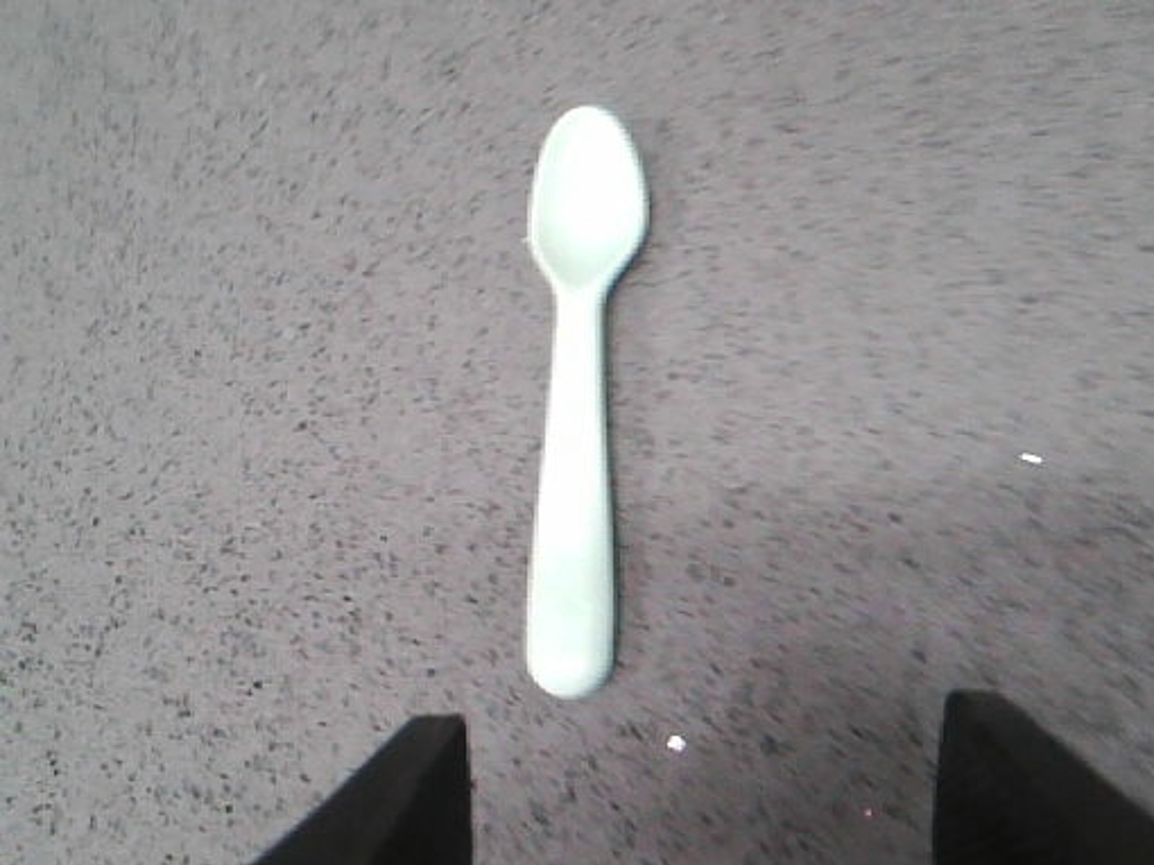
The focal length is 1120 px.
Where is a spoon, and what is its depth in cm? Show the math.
Position in the image: (591, 202)
Edges: (583, 696), (589, 107)
Size in pixels = sqrt((589 - 583)^2 + (696 - 107)^2) = 589 px
Real size: about 16.2 cm
Depth = focal length * real size / size in pixels = 1120 * 16.2 / 589 = 30.8 cm
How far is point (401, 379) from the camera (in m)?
0.313
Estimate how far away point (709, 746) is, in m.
0.269
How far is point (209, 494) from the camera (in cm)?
31.2
